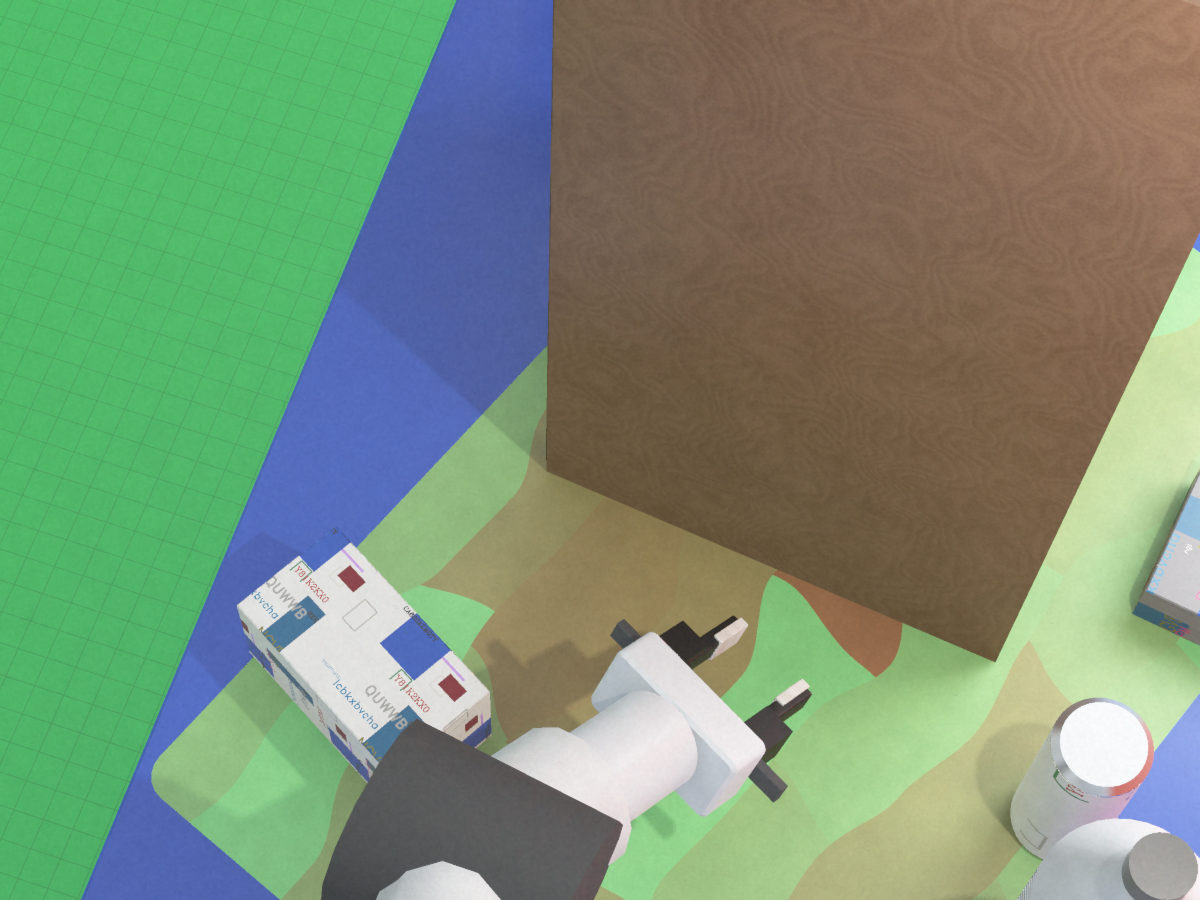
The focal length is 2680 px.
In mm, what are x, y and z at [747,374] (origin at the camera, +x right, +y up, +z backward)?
(74, 38, -1344)

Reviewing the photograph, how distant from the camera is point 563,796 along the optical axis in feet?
4.061

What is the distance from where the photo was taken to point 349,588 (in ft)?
4.764

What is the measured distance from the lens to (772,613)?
5.032ft

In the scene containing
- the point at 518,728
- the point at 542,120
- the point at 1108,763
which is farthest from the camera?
the point at 542,120

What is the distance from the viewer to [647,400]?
1421mm

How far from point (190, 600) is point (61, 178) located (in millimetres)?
453

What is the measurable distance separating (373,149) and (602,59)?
4.758 ft

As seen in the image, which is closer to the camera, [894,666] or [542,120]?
[894,666]

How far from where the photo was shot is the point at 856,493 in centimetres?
140.9

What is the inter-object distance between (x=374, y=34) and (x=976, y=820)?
136.1cm

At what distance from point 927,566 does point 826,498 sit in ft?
0.231

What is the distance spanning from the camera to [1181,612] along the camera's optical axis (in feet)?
4.942

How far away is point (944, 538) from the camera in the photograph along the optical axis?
1411 millimetres

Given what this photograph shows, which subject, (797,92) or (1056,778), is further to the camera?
(1056,778)

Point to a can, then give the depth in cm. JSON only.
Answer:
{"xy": [1081, 772], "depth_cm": 136.0}

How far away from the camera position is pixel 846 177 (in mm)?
1140

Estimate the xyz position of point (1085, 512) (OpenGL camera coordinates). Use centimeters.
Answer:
(28.3, -3.6, -156.4)
